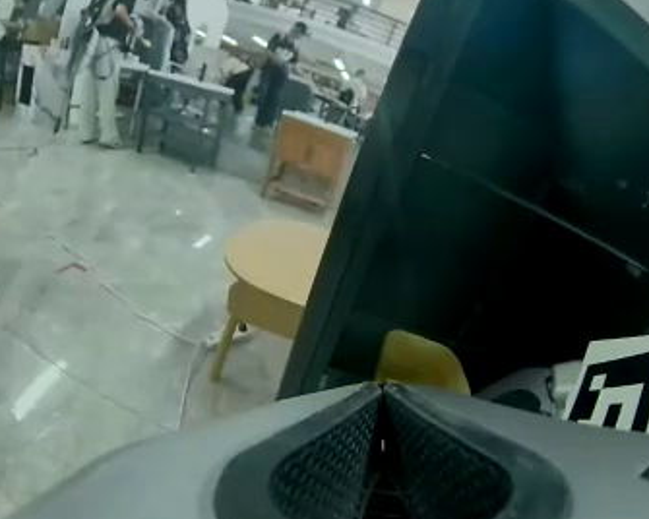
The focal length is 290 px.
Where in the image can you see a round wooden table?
[276, 266]

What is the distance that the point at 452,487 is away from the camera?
0.221ft

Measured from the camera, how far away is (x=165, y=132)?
2.560 m

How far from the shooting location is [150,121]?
2533 millimetres

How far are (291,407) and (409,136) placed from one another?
0.506 feet

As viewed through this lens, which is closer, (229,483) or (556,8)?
(229,483)

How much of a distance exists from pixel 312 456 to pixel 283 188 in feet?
7.937

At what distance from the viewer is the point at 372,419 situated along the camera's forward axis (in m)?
0.098

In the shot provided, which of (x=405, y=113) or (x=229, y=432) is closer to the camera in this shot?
(x=229, y=432)

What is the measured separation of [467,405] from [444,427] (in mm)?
18

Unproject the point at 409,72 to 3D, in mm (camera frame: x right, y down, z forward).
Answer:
(47, -110, 146)

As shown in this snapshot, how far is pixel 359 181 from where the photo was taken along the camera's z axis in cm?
18.2

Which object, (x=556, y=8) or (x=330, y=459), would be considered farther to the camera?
(x=556, y=8)

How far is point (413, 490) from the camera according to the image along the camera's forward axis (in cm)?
8.3

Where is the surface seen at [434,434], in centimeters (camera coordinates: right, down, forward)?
(3.1, 5.3, 7.7)

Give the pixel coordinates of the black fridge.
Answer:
[556, 169]

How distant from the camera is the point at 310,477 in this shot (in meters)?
0.073

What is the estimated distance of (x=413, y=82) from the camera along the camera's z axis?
0.148m
